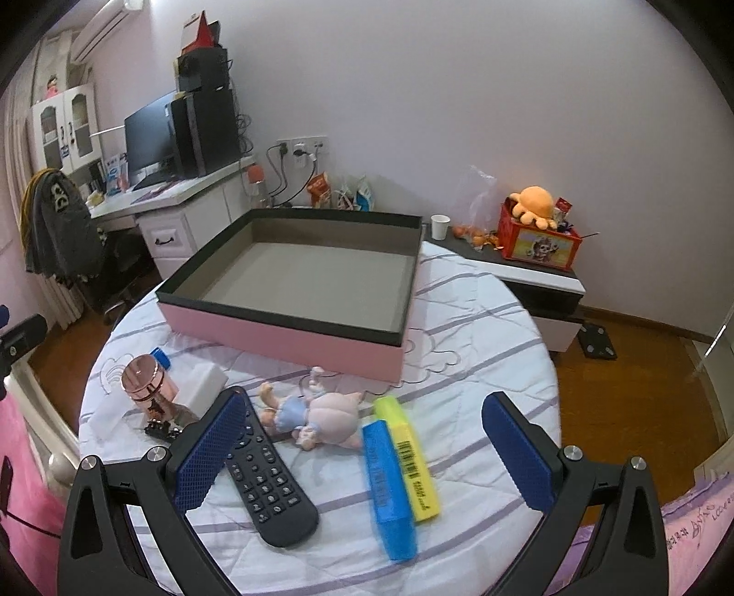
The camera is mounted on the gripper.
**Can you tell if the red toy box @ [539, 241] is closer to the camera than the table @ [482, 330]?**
No.

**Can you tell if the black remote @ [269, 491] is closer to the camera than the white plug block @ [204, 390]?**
Yes.

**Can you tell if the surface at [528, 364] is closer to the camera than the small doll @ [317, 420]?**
No.

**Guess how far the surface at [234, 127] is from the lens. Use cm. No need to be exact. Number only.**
95

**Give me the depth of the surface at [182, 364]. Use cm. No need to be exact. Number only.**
26

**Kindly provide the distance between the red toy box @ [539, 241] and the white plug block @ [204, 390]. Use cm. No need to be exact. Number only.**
111

